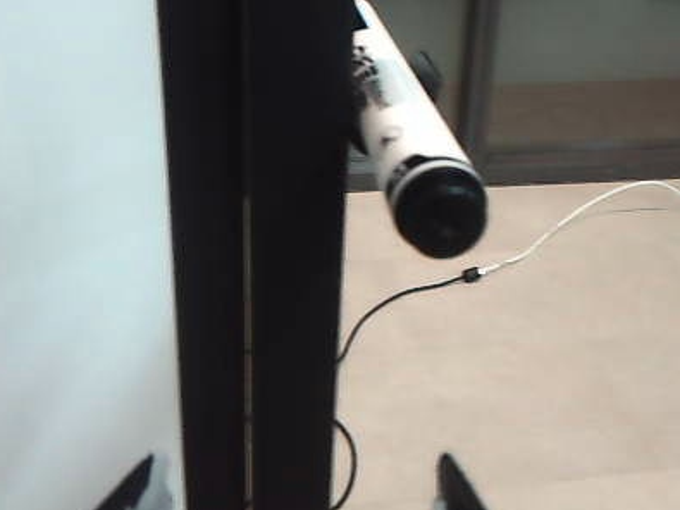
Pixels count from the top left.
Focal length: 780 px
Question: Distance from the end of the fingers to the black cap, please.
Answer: I estimate 4.3 cm.

